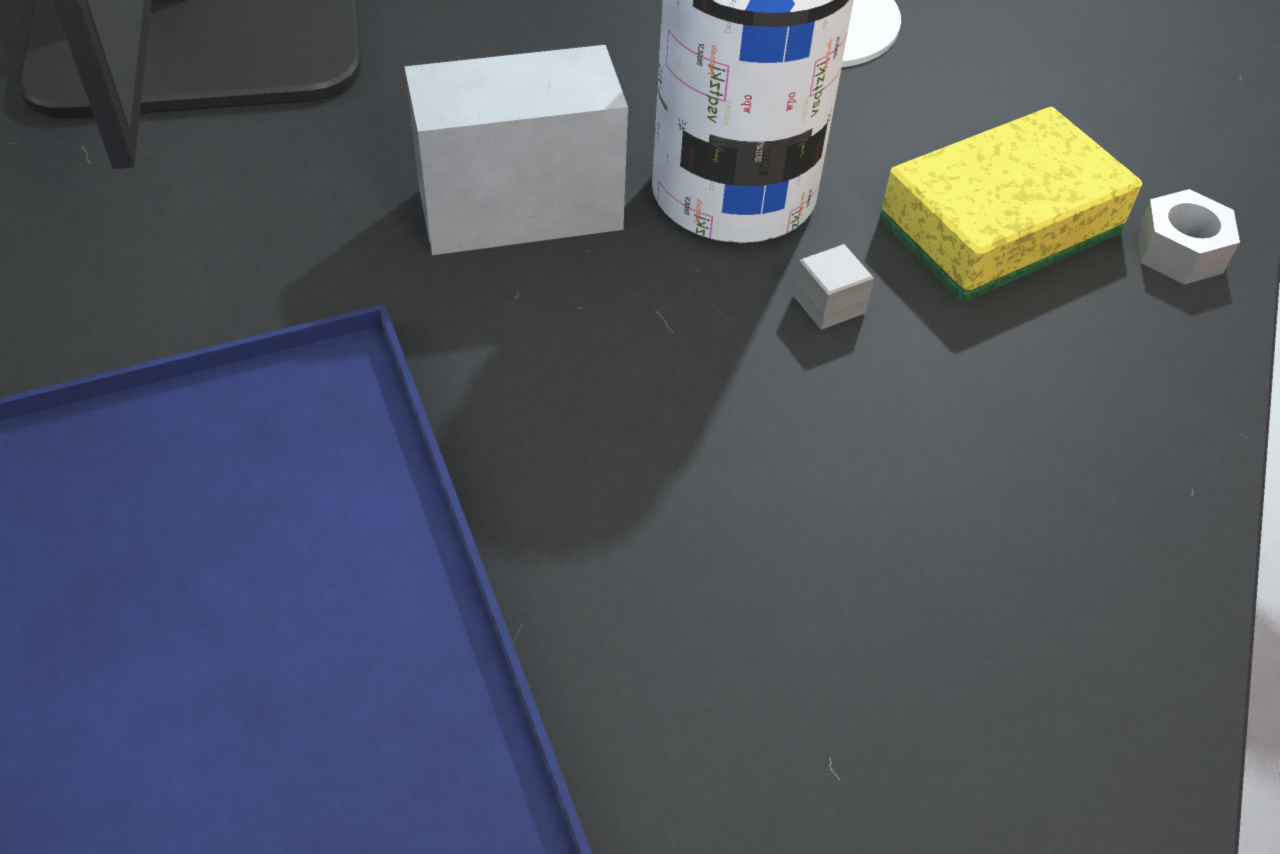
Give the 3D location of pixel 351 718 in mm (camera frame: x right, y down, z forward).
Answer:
(-101, 102, 459)

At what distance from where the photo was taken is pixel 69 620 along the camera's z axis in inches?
18.87

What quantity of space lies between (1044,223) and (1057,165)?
4.2 cm

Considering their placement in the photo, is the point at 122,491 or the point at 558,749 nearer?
the point at 558,749

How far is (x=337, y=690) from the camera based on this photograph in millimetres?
466

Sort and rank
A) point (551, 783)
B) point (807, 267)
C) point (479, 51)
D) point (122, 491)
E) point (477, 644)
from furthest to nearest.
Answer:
point (479, 51) → point (807, 267) → point (122, 491) → point (477, 644) → point (551, 783)

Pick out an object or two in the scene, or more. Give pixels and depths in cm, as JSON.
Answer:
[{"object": "block", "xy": [519, 147], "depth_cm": 57.3}, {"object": "cube", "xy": [832, 286], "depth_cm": 57.2}]

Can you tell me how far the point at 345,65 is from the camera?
0.680 meters

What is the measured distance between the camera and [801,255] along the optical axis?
2.029 ft

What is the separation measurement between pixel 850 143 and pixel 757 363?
0.531ft

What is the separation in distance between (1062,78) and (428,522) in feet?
1.423

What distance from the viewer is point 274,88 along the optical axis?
0.667m

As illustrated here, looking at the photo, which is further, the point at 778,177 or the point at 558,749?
the point at 778,177

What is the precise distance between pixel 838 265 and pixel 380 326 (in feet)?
0.666

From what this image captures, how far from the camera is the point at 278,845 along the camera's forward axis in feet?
1.412

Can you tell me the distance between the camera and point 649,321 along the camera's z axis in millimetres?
588

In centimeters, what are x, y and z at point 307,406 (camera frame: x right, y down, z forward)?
(-13.8, -0.9, 54.6)

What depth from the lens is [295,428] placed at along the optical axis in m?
0.539
